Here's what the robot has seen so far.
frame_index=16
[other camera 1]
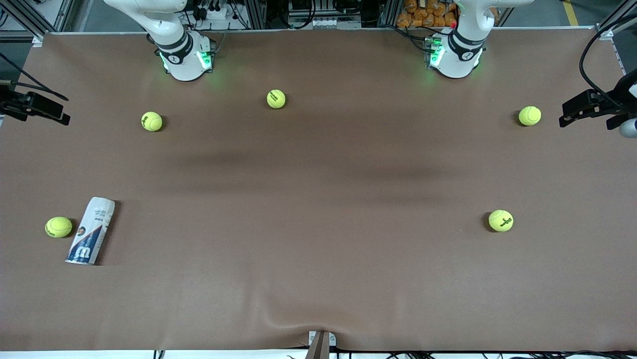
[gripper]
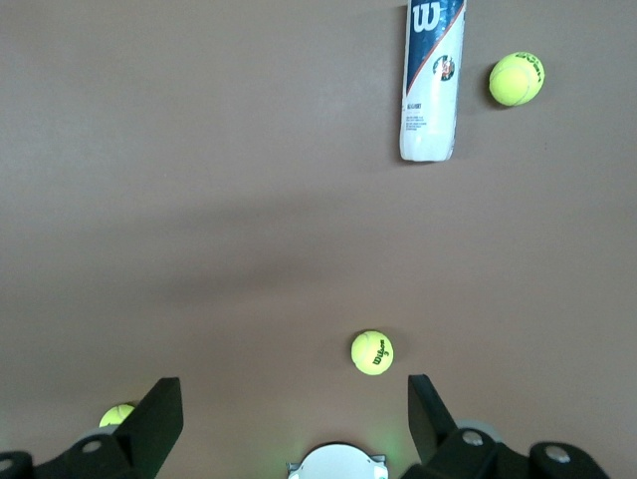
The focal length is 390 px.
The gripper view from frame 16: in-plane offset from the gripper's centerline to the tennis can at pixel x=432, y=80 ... 156 millimetres right; 224 millimetres up
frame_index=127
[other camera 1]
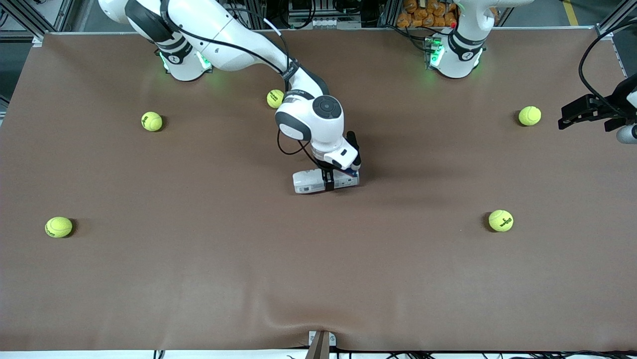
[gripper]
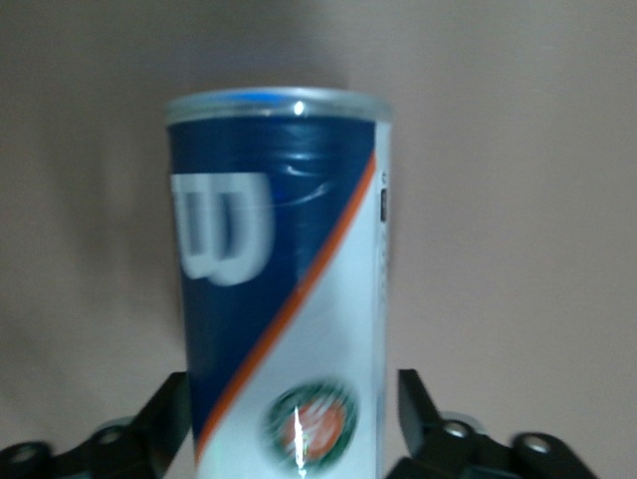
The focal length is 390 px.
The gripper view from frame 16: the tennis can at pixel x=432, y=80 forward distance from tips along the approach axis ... 348 millimetres
